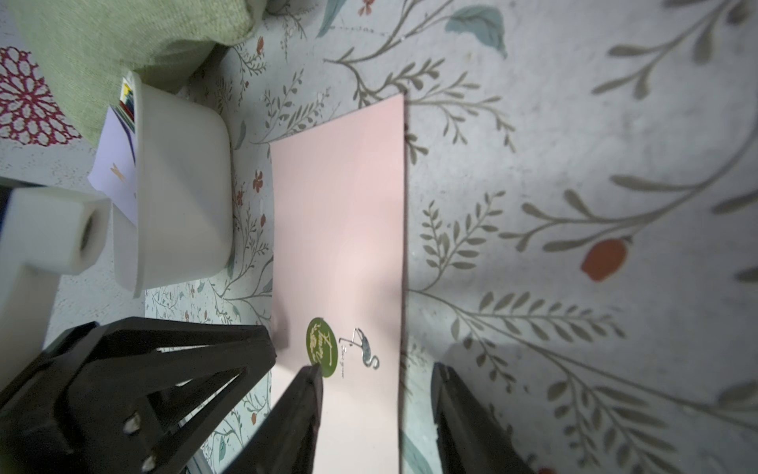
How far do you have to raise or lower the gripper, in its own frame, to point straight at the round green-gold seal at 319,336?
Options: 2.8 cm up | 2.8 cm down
2.8 cm down
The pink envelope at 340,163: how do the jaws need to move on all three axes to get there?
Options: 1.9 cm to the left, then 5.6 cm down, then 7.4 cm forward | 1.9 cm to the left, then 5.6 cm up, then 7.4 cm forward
1.9 cm to the left, then 5.6 cm up, then 7.4 cm forward
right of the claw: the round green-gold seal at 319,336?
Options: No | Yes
No
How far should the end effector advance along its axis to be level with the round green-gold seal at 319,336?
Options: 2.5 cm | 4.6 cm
4.6 cm
